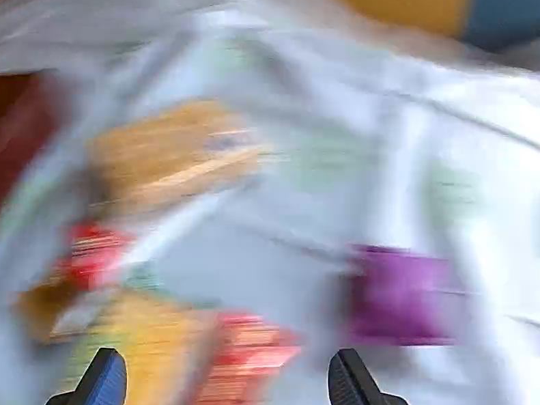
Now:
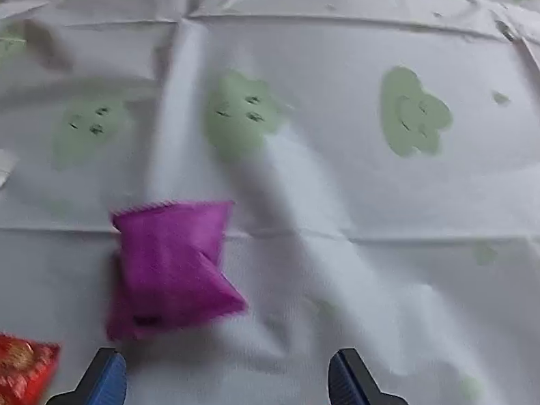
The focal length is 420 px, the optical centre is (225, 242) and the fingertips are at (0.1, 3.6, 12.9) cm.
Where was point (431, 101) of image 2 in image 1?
out of view
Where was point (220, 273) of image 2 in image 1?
[438, 314]
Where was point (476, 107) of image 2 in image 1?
out of view
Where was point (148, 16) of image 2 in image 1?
[370, 82]
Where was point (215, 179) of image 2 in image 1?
[428, 239]
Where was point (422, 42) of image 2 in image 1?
out of view
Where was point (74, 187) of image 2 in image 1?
[312, 208]
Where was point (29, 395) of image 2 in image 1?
[259, 371]
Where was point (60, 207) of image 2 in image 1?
[298, 220]
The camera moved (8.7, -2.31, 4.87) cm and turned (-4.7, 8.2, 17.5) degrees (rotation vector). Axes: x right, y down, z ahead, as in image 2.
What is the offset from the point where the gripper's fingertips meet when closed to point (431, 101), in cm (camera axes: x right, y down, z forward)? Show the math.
In image 1: out of view, so can't triangulate
Estimated depth ≈ 21.7 cm
Right of the camera ≈ 12.2 cm
Down from the camera ≈ -8.4 cm
Offset = (right, down, depth) − fingertips = (12.2, -8.4, 21.7) − (0.1, 3.6, 12.9) = (12.1, -12.0, 8.8) cm
Between the fingers? no
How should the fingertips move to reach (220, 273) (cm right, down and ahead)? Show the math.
In image 1: (438, 314)
Lens distortion: too large to triangulate
Estimated depth ≈ 16.3 cm
Right of the camera = (x − centre x) × depth ÷ focal length = (220 − 225) × 16.3 ÷ 420 = -0.2 cm
Down from the camera = (y − centre y) × depth ÷ focal length = (273 − 242) × 16.3 ÷ 420 = 1.2 cm
Offset = (right, down, depth) − fingertips = (-0.2, 1.2, 16.3) − (0.1, 3.6, 12.9) = (-0.3, -2.4, 3.4) cm
Between the fingers? no
